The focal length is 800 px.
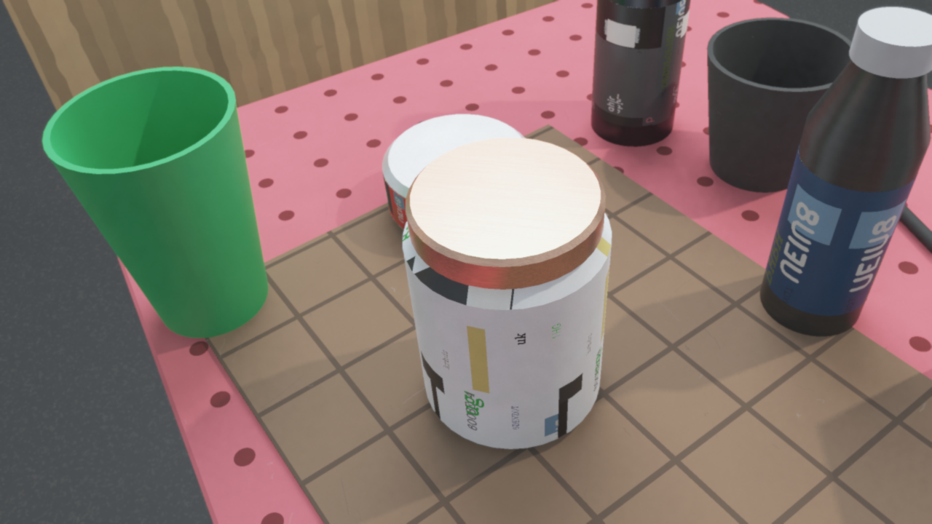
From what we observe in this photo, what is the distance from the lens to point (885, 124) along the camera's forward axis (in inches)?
12.08

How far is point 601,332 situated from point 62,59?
1.761ft

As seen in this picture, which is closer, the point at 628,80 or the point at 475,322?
the point at 475,322

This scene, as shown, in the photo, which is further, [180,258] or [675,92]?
[675,92]

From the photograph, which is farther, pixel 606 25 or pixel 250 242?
pixel 606 25

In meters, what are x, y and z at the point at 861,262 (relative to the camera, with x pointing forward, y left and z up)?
(0.350, -0.172, 0.000)

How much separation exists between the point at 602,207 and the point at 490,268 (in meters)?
0.049

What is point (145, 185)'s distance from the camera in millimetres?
328

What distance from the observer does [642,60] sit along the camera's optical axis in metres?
0.463

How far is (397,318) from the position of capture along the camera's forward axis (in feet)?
1.346

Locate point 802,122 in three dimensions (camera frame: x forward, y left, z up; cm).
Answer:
(42.3, -17.7, 7.3)

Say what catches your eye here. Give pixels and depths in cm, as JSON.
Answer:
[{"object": "cup", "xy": [172, 200], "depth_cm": 33.8}, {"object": "jar", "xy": [509, 288], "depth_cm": 28.0}]

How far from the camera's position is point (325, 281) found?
0.433 meters

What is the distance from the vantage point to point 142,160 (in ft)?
1.307

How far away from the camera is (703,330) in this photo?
0.391m

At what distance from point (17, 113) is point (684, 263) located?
193.2 centimetres

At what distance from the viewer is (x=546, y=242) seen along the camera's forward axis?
27.7 centimetres

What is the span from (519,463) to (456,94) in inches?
11.78
